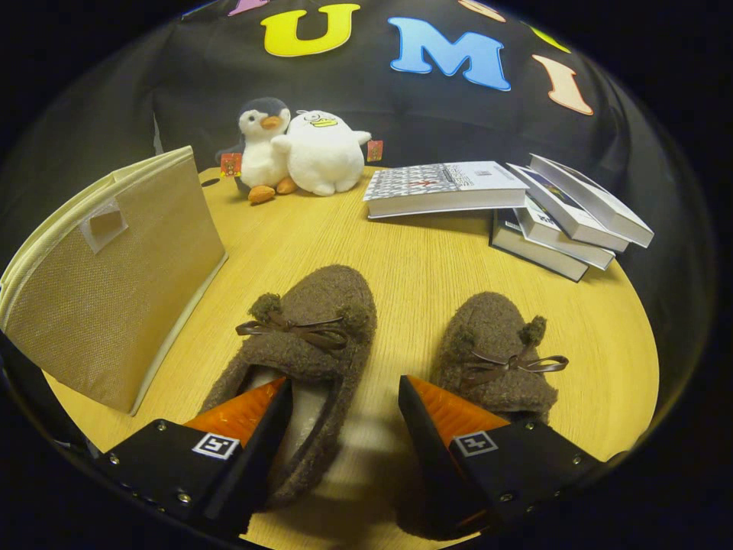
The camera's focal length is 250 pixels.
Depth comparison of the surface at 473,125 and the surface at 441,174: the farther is the surface at 473,125.
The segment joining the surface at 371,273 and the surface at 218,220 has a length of 309 millimeters.
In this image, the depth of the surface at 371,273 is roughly 284 millimeters.
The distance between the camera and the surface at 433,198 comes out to 337 millimeters.
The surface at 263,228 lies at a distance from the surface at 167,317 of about 214 millimeters.
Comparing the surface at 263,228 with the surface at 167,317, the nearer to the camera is the surface at 167,317.
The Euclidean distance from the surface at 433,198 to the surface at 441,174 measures 99 millimeters.
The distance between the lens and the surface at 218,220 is 385 millimeters.
